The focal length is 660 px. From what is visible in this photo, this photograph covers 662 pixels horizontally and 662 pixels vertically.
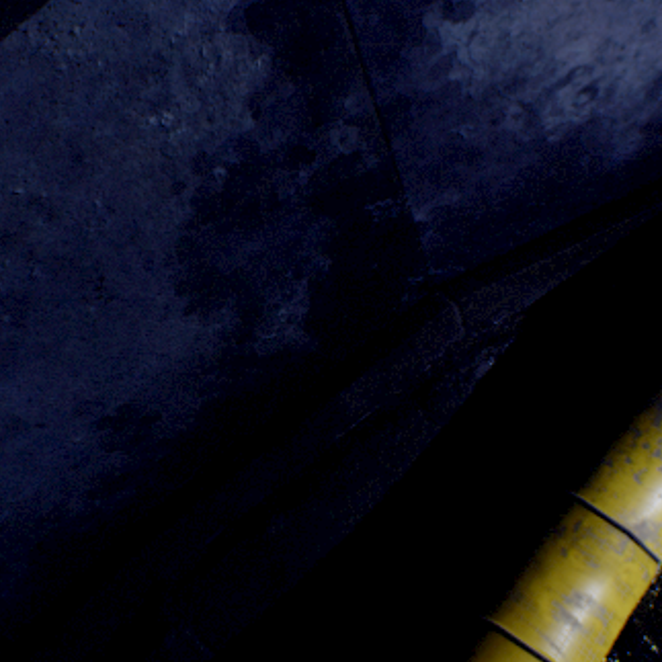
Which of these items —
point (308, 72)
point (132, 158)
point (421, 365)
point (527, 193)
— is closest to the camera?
point (132, 158)

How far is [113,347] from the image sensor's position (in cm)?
177

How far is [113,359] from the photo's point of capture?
5.89ft

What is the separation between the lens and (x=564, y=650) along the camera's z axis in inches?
71.9

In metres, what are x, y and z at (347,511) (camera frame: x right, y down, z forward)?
(0.05, 0.68, 2.45)

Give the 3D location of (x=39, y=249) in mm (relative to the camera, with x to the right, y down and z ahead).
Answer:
(-674, -188, 1462)

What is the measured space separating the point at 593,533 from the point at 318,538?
959 mm

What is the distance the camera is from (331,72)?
163 centimetres

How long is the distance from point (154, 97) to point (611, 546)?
170 cm

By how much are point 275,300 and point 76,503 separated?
3.06ft

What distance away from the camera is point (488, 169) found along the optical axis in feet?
6.92

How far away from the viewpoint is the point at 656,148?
2306 mm

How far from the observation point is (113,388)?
6.11 ft

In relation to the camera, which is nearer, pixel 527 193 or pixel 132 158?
pixel 132 158

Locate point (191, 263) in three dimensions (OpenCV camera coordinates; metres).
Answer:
(-0.38, -0.18, 1.75)

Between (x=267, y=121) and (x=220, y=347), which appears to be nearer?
(x=267, y=121)

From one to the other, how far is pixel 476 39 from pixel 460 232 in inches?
27.3

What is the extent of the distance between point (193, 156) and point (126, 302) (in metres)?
0.43

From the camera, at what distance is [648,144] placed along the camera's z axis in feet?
7.46

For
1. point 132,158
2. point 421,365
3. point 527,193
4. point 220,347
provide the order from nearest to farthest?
1. point 132,158
2. point 220,347
3. point 527,193
4. point 421,365

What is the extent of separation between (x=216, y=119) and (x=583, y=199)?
143 centimetres

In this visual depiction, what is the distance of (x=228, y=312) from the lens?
6.37 ft
